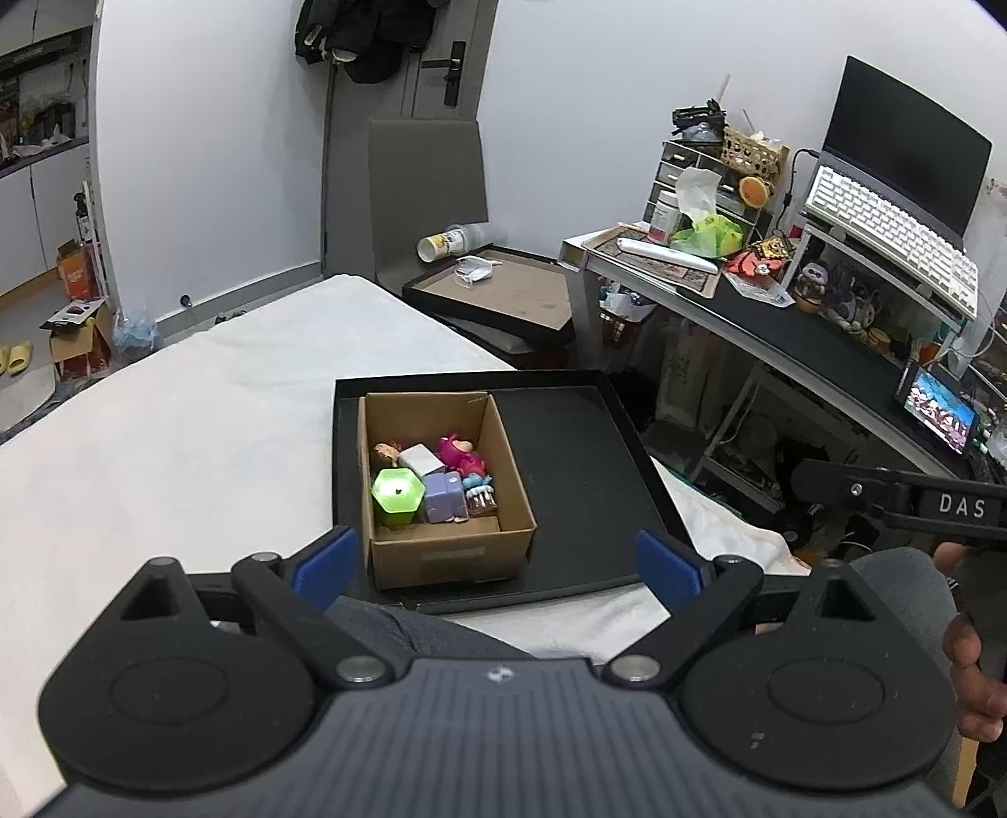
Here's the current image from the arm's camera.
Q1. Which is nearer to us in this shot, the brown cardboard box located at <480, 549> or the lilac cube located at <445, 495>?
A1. The brown cardboard box.

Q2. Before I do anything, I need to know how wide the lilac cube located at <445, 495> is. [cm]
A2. ~4.4 centimeters.

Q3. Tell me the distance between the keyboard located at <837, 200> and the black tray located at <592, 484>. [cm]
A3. ~63.1 centimeters.

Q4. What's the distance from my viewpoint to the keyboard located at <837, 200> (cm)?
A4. ~56.2 centimeters.

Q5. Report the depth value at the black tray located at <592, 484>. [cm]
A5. ~62.7 centimeters.

